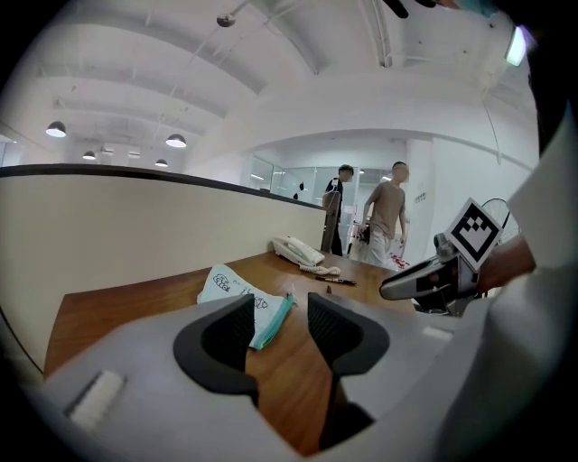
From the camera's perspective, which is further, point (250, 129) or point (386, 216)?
point (250, 129)

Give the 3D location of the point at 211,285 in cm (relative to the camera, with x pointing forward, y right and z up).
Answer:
(23.1, -14.0, -10.8)

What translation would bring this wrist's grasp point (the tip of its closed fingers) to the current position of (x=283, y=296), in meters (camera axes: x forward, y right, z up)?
(0.218, -0.014, -0.120)

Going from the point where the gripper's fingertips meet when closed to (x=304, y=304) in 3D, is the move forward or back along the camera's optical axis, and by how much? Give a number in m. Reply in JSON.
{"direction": "forward", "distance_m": 0.195}

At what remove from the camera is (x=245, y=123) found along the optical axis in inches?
106.34

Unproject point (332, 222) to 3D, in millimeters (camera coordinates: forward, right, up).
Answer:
(1810, 649, 93)

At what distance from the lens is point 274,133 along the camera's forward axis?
2268 millimetres

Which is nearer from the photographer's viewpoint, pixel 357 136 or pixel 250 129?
pixel 357 136

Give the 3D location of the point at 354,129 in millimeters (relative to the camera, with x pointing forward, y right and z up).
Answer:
(1512, 949, 1375)

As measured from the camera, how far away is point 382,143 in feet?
8.924

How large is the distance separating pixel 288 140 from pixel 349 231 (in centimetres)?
267.5

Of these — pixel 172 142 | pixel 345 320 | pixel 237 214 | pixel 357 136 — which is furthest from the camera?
pixel 172 142

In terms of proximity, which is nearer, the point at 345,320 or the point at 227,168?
the point at 345,320

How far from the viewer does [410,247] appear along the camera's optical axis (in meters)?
1.786

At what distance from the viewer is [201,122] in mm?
3028

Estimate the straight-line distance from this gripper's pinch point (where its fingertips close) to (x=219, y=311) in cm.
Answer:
6.3

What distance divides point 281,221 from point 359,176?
356.3 cm

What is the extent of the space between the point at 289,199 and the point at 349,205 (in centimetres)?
320.9

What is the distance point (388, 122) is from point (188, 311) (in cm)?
232.3

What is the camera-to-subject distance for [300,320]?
25.0 centimetres

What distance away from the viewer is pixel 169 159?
11.045 ft

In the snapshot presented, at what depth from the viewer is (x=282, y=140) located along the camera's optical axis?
2216mm

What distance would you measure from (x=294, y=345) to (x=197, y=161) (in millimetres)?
5546

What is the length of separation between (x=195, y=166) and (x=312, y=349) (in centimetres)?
566.9

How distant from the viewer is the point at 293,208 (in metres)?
0.765

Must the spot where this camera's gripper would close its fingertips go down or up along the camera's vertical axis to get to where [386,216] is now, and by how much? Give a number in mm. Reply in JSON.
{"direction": "up", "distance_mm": 210}

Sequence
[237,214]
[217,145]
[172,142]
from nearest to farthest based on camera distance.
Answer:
[237,214] < [172,142] < [217,145]
